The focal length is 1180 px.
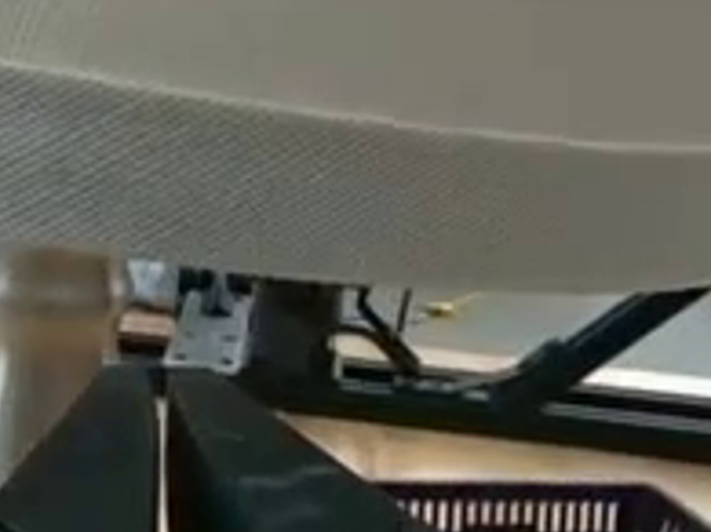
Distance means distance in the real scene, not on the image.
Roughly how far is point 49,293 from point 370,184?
12.2 centimetres

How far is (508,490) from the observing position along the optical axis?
1.924ft

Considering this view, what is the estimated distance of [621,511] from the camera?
0.60 m

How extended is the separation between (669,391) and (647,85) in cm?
72.1

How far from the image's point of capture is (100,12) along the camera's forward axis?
9.8 centimetres

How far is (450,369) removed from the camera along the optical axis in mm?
802

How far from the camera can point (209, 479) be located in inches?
3.35

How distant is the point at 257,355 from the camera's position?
2.544 ft

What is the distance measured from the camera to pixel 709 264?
13.7 cm

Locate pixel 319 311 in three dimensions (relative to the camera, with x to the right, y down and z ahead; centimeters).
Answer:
(-2.7, 2.9, 78.8)

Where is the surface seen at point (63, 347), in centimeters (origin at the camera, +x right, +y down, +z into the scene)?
(-5.5, 1.6, 22.1)

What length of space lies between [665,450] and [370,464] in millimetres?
179

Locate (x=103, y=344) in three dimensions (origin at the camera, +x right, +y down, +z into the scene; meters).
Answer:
(-0.049, 0.015, 0.226)

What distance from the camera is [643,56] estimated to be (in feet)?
0.41

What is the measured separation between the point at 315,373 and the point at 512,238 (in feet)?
2.16

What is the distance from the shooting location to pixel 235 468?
0.275 ft

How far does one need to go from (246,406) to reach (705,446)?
2.284 ft
